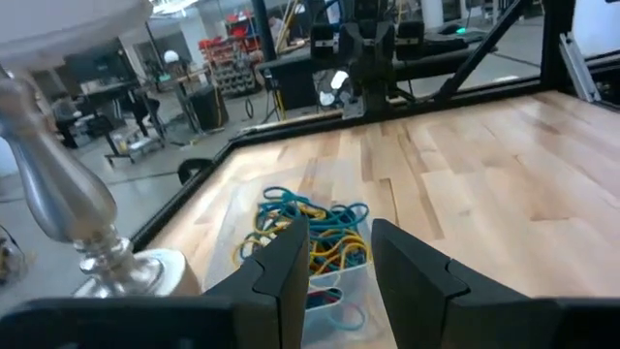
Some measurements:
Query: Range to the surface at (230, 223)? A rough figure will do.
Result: 37 centimeters.
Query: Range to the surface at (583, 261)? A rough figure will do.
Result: 22 centimeters.
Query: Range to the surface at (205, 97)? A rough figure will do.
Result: 352 centimeters.
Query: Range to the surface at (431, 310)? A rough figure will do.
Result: 6 centimeters.
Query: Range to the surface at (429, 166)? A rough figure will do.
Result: 39 centimeters.
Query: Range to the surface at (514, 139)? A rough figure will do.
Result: 41 centimeters.
